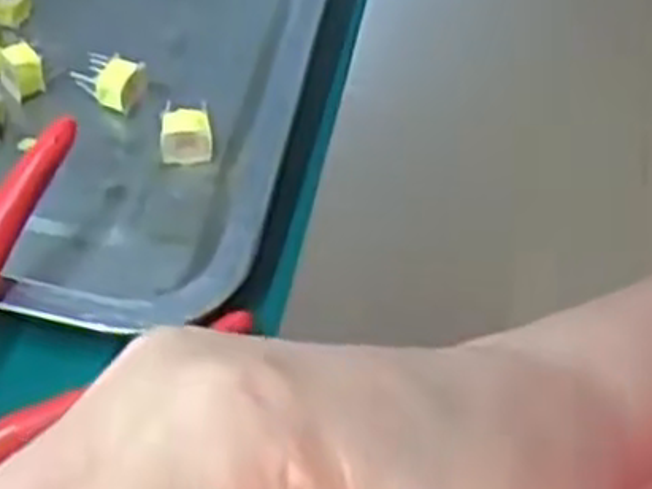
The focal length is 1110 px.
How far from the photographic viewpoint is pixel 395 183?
2.217 meters

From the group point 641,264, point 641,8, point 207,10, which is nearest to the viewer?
point 207,10

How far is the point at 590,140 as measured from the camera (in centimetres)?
206.5

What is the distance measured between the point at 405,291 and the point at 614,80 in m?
0.637

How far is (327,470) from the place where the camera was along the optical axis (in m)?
0.148

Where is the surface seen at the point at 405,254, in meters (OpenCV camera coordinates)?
(0.162, 0.022, 2.307)

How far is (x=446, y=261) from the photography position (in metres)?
2.330

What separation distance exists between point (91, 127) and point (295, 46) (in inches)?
3.15

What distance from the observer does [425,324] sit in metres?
2.412

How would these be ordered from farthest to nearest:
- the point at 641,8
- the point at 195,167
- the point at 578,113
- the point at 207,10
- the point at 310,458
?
the point at 578,113, the point at 641,8, the point at 207,10, the point at 195,167, the point at 310,458

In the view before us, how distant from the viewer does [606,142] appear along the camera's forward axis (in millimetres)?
2061

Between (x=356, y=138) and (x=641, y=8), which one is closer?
(x=641, y=8)

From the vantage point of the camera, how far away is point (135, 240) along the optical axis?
13.85 inches

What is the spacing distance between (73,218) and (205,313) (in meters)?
0.066

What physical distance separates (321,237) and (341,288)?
0.435 feet

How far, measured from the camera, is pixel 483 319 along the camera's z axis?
94.62 inches

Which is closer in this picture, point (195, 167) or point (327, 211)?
point (195, 167)

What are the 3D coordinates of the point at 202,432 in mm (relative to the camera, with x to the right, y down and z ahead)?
(-16, 24, 142)

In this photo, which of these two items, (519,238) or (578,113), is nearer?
(578,113)

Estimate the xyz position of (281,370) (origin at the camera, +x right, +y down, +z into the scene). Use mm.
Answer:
(-6, 18, 155)

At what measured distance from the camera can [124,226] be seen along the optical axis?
1.164ft

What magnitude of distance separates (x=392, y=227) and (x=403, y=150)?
207 millimetres

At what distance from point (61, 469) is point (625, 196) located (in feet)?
6.864
